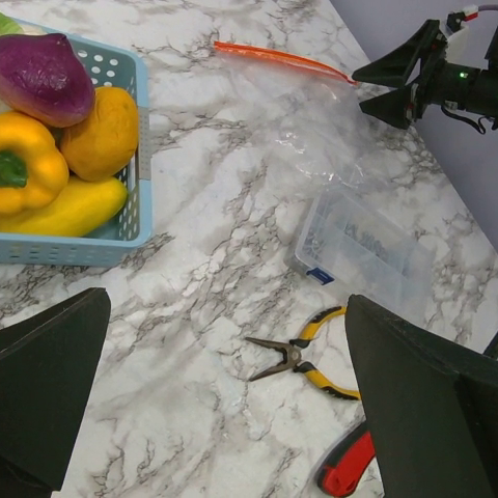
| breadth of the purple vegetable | 2.3 inches |
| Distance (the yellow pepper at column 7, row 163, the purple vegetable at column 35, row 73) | 2.6 inches |
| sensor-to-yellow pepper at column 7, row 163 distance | 11.2 inches |
